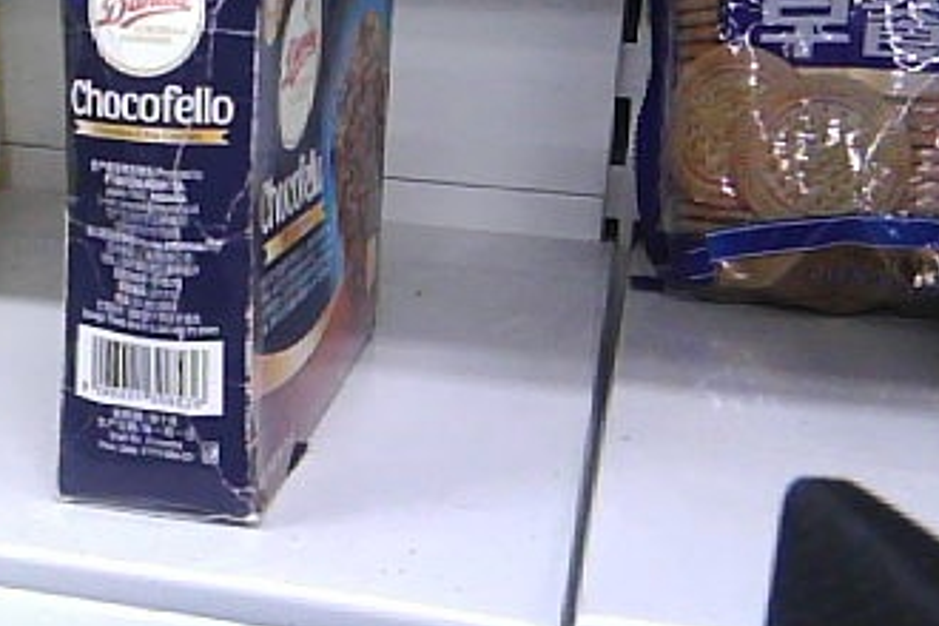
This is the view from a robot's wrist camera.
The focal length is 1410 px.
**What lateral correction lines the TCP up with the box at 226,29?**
Left 17 millimeters.

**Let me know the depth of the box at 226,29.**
262 millimeters.

